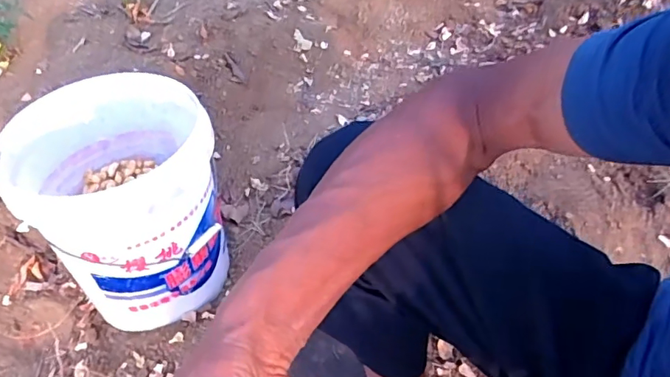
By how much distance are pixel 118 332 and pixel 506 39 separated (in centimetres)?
125.3

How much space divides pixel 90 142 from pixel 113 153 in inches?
1.96

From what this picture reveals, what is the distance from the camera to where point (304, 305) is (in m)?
0.307

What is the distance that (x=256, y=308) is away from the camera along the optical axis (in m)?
0.285

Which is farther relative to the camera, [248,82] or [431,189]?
[248,82]

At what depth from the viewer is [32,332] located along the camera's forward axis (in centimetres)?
91.9

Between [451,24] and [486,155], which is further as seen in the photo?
[451,24]

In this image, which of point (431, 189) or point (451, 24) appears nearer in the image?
point (431, 189)

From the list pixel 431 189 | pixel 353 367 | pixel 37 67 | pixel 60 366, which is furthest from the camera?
pixel 37 67

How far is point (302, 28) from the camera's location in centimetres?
139.7

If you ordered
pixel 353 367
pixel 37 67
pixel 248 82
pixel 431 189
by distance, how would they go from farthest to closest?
pixel 37 67 → pixel 248 82 → pixel 353 367 → pixel 431 189

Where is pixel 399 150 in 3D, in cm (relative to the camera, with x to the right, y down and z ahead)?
(4.6, -2.8, 35.8)

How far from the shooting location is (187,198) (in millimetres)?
744

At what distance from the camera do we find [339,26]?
1.421 meters

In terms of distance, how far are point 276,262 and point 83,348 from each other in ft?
2.510

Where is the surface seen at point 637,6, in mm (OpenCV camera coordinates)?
(851, -515, 1432)

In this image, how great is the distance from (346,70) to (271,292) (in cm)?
115.3

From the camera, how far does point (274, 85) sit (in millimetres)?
1303

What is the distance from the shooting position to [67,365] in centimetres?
87.3

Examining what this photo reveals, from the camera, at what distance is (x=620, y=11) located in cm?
143.1

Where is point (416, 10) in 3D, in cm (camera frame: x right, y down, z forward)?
(24.9, -54.6, 151.5)

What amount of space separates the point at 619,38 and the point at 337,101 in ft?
3.415

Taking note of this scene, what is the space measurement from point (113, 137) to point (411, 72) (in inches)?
32.68
